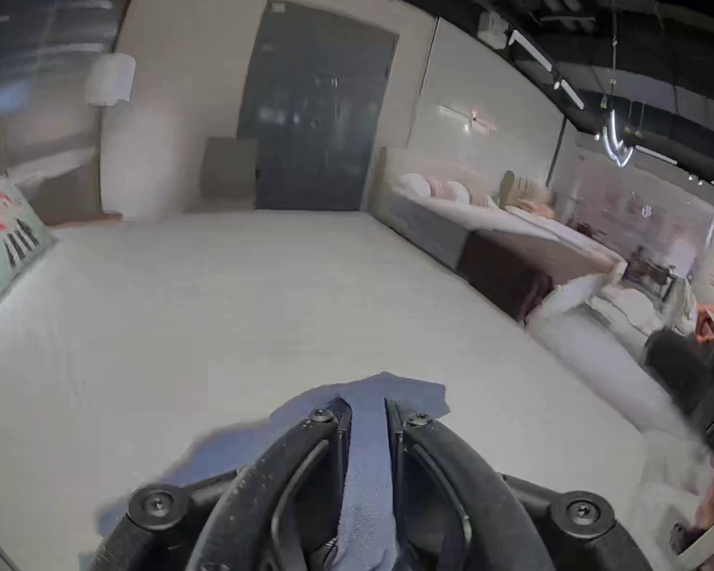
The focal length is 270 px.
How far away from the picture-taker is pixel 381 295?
68.6cm

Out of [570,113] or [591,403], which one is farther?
[570,113]

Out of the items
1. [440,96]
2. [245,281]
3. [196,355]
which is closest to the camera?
[196,355]

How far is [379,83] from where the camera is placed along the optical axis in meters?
2.395

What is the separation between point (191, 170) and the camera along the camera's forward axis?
2.067 m

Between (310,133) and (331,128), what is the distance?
23.4 cm

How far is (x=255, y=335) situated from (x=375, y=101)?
9.545 ft

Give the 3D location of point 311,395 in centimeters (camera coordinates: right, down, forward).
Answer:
(-6.9, 16.4, 38.1)

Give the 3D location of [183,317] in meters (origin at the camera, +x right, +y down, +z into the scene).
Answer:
(-0.344, 0.062, 0.472)

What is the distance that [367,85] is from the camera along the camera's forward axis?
7.755 ft

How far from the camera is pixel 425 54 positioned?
7.708 feet

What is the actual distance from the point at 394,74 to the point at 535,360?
3.103 metres

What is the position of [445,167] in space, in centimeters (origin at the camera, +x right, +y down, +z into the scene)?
(107.5, -146.4, 303.5)

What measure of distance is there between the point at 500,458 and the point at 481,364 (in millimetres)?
218

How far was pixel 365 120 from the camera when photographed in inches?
101.21

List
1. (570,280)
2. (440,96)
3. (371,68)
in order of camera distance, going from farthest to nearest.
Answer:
(440,96) > (371,68) > (570,280)

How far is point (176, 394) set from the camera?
32.3 centimetres

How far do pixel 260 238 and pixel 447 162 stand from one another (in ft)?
9.664

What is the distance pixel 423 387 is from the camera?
43.2 centimetres

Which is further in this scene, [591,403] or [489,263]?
[489,263]

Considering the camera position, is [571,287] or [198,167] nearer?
[571,287]

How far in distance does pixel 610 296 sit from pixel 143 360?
4.722 meters

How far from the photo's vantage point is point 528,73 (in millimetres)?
2866
